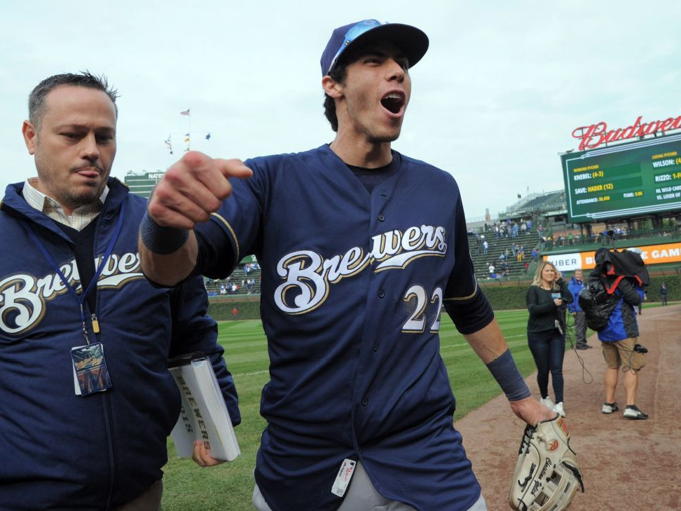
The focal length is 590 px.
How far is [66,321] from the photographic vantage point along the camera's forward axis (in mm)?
1913

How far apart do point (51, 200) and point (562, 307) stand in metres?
6.75

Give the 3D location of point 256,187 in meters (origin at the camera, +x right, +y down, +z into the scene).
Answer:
(-0.24, -0.20, 1.72)

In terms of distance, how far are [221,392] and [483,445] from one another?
4.16 metres

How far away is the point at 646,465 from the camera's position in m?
4.86

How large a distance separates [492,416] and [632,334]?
6.03 feet

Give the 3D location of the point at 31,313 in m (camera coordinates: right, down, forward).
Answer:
(-0.96, 0.18, 1.88)

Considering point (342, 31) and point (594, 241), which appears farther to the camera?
point (594, 241)

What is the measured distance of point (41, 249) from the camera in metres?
1.96

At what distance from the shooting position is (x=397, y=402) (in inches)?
66.1

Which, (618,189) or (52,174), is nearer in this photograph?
(52,174)

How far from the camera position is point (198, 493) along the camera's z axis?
4637mm

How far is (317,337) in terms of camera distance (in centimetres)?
168

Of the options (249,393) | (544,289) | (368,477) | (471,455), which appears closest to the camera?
(368,477)

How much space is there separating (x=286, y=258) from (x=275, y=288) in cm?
9

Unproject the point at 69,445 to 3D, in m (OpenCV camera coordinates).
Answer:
(-0.81, 0.57, 1.81)

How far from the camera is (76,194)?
2.05 meters

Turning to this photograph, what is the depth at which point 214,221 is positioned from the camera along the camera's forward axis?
4.90 ft

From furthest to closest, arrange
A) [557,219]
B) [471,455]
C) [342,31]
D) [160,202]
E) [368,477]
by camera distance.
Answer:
[557,219]
[471,455]
[342,31]
[368,477]
[160,202]

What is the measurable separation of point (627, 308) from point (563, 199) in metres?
76.1

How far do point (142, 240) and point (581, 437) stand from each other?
18.5 feet

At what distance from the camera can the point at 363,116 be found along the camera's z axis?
189cm

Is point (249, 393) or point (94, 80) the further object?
point (249, 393)
